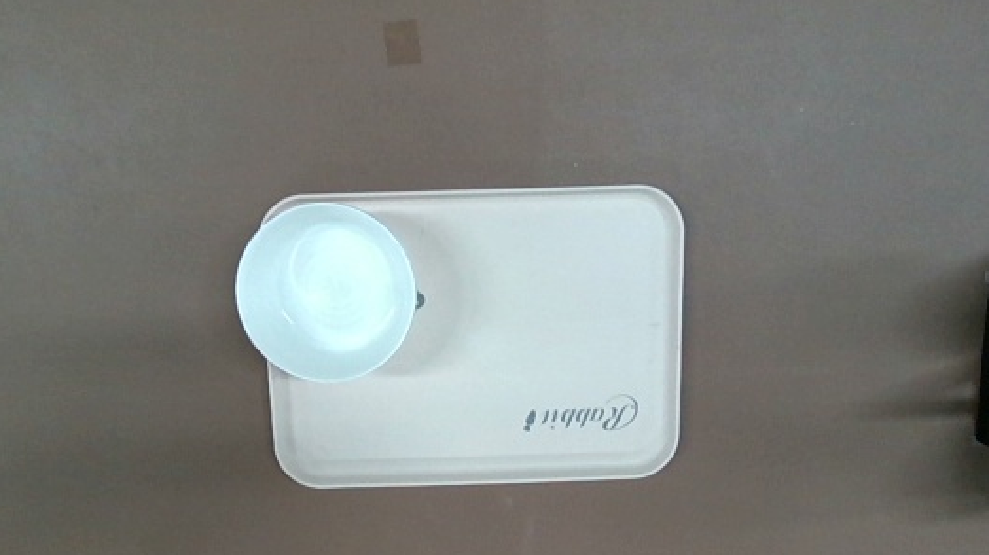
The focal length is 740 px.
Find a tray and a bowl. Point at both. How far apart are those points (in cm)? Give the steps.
Tray: at (603, 305), depth ≈ 54.4 cm
Bowl: at (328, 292), depth ≈ 52.6 cm
Difference in the image plane ≈ 20.0 cm
Depth difference = 54.4 - 52.6 = 1.8 cm
Distance = sqrt(difference in the image plane^2 + depth difference^2) = sqrt(20.0^2 + 1.8^2) = 20.1 cm
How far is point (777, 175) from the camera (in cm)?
52.9
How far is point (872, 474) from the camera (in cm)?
56.9
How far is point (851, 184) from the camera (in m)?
0.53
